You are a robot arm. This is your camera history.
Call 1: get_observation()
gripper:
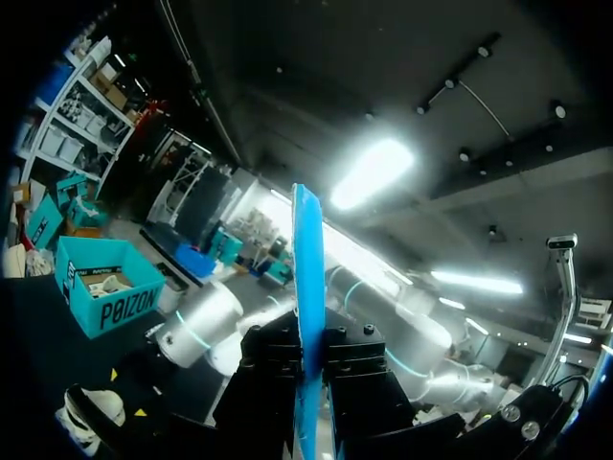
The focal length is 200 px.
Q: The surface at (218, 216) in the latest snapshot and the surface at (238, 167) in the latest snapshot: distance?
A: 5.06 metres
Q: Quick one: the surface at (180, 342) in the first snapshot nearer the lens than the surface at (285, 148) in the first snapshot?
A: yes
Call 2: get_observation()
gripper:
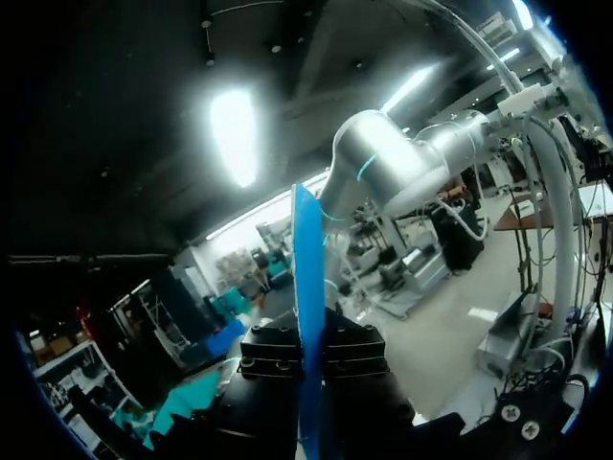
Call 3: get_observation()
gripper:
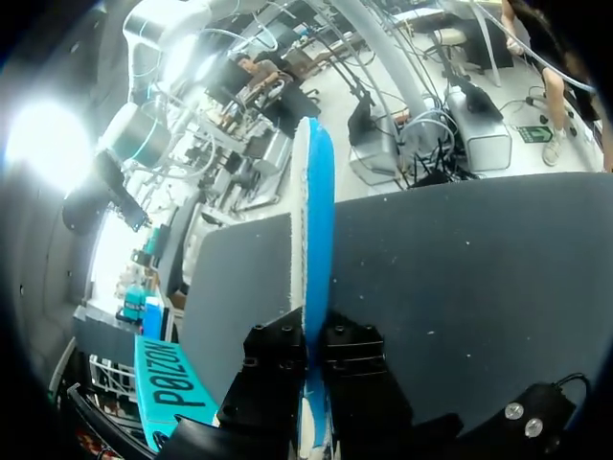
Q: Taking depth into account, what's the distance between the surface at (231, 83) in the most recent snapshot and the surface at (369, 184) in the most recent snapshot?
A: 1.77 metres
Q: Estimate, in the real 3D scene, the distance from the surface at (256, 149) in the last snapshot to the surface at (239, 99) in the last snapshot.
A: 0.64 metres
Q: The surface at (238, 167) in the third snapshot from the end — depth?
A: 6.21 metres
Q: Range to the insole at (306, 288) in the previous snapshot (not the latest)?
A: 0.08 metres
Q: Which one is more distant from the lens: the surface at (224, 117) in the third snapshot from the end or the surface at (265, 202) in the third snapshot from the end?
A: the surface at (265, 202) in the third snapshot from the end
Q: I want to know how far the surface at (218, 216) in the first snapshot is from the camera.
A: 1.88 metres
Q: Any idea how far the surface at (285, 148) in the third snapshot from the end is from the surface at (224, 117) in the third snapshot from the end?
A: 1.79 metres
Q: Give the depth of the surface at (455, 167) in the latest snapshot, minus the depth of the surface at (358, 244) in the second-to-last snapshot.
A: -2.99 metres
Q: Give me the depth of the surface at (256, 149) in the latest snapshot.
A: 1.72 metres
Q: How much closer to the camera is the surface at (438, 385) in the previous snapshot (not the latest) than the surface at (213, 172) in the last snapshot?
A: 2.39 metres
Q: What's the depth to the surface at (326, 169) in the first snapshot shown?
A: 4.13 metres
